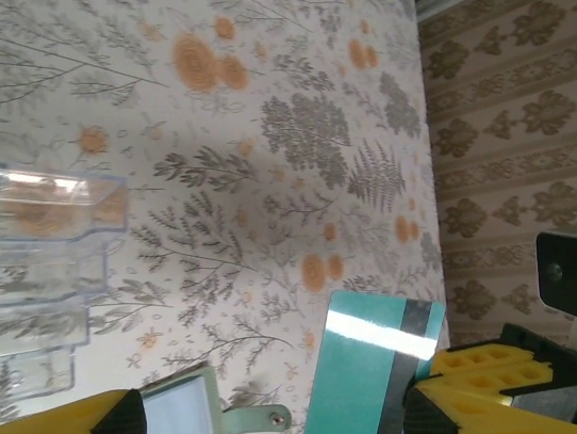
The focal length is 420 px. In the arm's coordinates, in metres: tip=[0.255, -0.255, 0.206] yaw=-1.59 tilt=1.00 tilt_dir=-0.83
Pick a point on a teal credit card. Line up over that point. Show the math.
Teal credit card: pixel (380, 339)
Going straight down, the gripper lands at: (9, 363)
Offset right in the picture ≈ 0.097 m
Offset up in the picture ≈ 0.011 m
Picture right, in the arm's axes = (cos(yaw), sin(yaw)) = (cos(-1.59), sin(-1.59)) = (-0.019, -1.000)
Picture up, in the arm's axes = (-sin(yaw), cos(yaw)) = (1.000, -0.019)
Move = offset right * picture right + offset up * picture up = 0.097 * (-0.019, -1.000) + 0.011 * (1.000, -0.019) = (0.009, -0.097) m
Target = tip + move = (0.255, -0.255) + (0.009, -0.097) = (0.264, -0.352) m
Length of the move = sqrt(0.009^2 + (-0.097)^2) = 0.097 m
Lined up already (within 0.02 m)? 0.097 >= 0.02, so no
